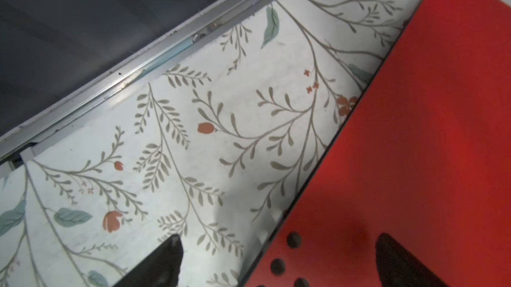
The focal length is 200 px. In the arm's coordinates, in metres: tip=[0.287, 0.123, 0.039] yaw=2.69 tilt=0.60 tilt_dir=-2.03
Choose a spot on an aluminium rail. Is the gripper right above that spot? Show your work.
Aluminium rail: at (134, 69)
Going straight down, the gripper lands at: (276, 235)
Gap right in the picture: about -0.097 m
Gap up in the picture: about 0.096 m
Picture right, in the arm's axes = (cos(yaw), sin(yaw)) = (cos(2.69), sin(2.69)) = (-0.900, 0.436)
Picture up, in the arm's axes = (-sin(yaw), cos(yaw)) = (-0.436, -0.900)
Move = gap right * picture right + gap up * picture up = -0.097 * (-0.900, 0.436) + 0.096 * (-0.436, -0.900) = (0.045, -0.129) m
Goal = tip + move = (0.287, 0.123) + (0.045, -0.129) = (0.332, -0.006) m
Length of the move = sqrt(0.045^2 + (-0.129)^2) = 0.137 m
Lined up (within 0.02 m)? 0.137 >= 0.02, so no
